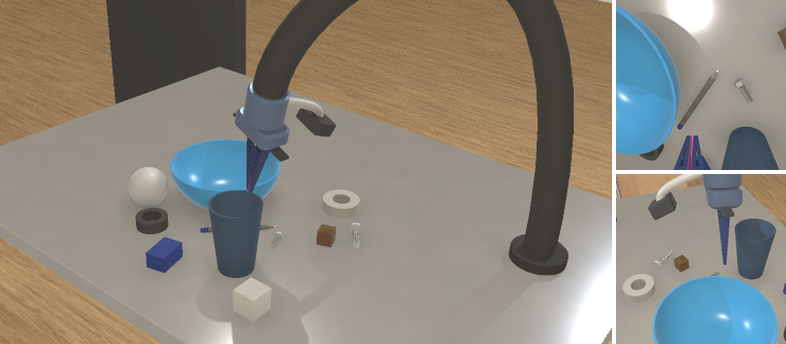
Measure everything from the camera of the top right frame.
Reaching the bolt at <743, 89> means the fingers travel sixty-two millimetres right, twenty-three millimetres up and sixty millimetres forward.
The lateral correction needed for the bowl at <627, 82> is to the left.
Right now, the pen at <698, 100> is seventy-six millimetres from the gripper tips.
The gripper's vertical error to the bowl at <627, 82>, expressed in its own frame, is fourteen millimetres up.
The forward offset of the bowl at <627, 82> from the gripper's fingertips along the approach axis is one hundred nine millimetres.
